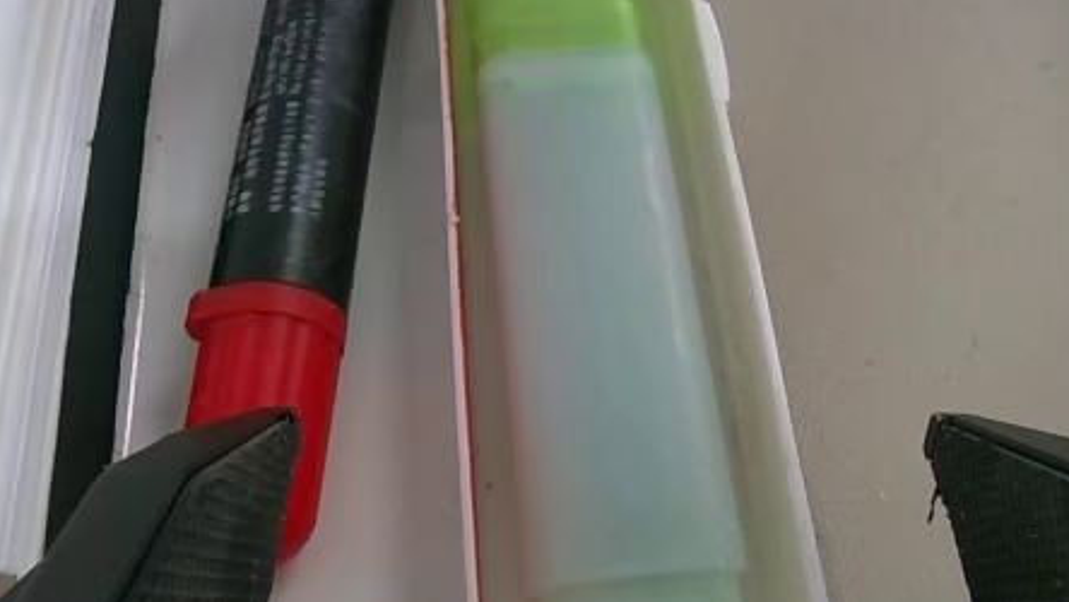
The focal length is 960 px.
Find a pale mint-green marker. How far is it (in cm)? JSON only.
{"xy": [629, 509], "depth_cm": 11.3}
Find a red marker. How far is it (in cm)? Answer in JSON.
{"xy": [270, 316], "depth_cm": 11.6}
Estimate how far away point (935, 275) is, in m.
0.137
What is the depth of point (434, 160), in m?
0.142
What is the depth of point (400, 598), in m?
0.115
